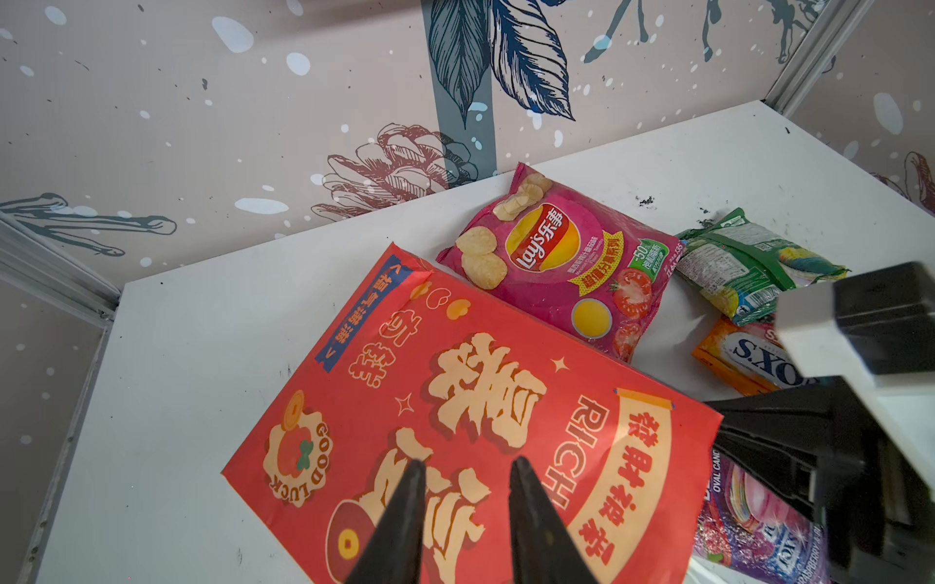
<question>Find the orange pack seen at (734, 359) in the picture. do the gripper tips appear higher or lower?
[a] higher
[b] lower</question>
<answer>b</answer>
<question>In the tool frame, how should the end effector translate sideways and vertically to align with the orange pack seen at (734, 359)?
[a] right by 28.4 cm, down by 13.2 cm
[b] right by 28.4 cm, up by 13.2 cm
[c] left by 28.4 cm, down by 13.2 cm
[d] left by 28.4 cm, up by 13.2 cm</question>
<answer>a</answer>
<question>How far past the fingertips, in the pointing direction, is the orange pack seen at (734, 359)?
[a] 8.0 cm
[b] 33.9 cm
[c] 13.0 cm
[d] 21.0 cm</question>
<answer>d</answer>
